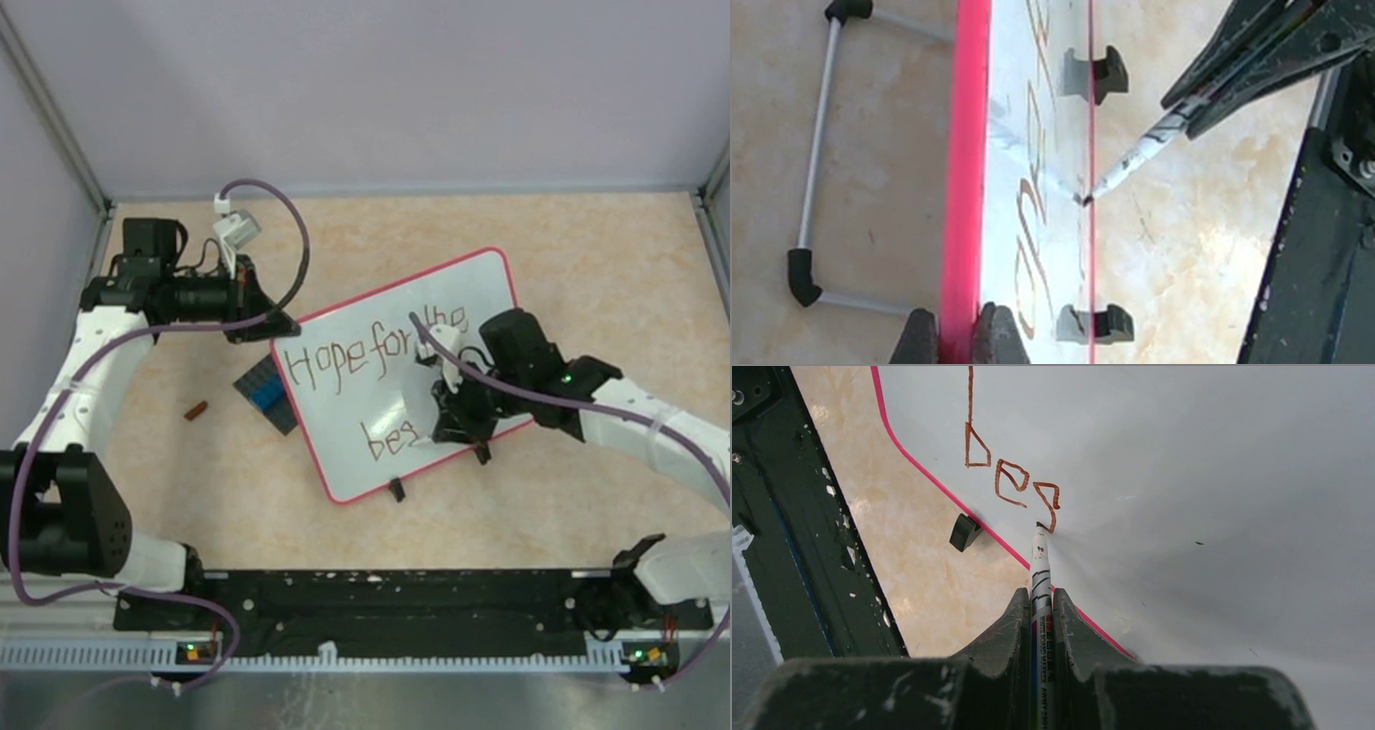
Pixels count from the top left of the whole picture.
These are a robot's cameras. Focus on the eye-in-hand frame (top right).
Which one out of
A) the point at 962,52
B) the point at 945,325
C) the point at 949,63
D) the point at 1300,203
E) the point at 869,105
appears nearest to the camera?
the point at 945,325

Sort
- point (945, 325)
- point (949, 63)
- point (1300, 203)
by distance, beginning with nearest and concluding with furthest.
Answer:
point (945, 325), point (949, 63), point (1300, 203)

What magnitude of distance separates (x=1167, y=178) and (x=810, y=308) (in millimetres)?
240

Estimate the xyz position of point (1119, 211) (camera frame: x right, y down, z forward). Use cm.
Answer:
(3.6, 1.7, 47.8)

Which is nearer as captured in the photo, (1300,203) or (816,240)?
(816,240)

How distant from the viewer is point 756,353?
335 mm

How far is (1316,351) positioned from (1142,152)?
0.242m

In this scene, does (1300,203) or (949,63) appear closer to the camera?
(949,63)

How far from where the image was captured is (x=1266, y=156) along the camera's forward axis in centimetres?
56.8

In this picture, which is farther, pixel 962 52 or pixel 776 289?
pixel 776 289

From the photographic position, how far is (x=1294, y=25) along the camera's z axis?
0.318 meters

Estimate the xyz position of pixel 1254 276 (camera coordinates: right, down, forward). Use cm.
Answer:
(12.4, 6.0, 52.9)

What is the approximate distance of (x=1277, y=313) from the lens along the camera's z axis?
52.7 centimetres

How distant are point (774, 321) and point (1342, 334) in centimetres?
37.2

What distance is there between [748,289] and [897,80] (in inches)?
5.24

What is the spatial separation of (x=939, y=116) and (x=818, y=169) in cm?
7.6

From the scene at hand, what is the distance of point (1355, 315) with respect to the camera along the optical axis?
56.4cm

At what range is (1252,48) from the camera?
333 mm

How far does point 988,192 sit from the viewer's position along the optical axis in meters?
0.150

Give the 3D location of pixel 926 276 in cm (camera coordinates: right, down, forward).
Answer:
(-6.3, 4.6, 39.4)

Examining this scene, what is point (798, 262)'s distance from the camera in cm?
35.1

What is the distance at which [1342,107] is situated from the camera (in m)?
0.616

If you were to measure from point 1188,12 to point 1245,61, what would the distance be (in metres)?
0.238
